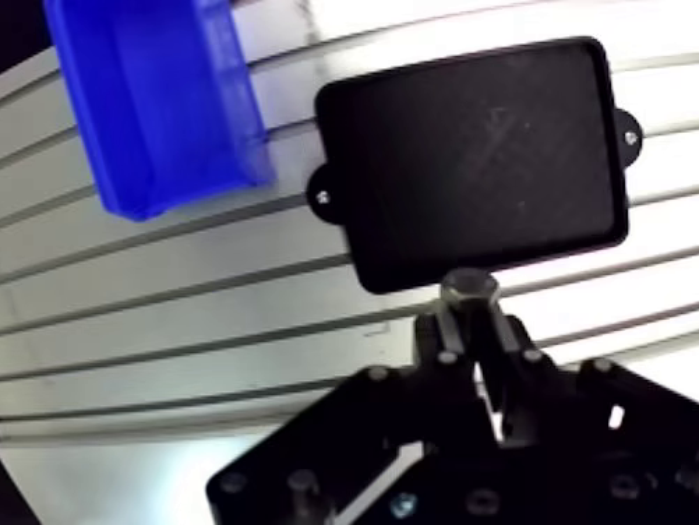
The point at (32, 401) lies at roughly 471mm from the camera.
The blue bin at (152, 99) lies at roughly 363mm from the camera.
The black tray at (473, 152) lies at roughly 352mm from the camera.
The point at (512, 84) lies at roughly 334mm from the camera.
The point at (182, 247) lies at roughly 400mm from the camera.
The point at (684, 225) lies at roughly 356mm from the camera.
